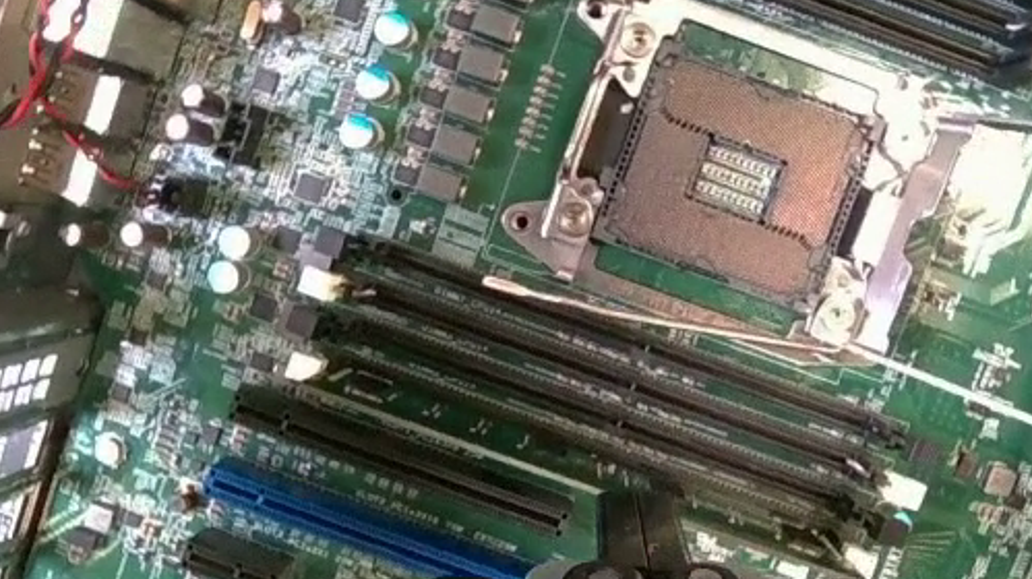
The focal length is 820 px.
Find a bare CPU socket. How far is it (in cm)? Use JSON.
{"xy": [743, 176], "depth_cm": 20.4}
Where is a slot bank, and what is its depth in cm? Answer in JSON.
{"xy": [596, 385], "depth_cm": 20.7}
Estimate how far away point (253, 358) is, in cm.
21.1
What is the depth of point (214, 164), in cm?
20.7
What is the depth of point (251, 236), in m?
0.202
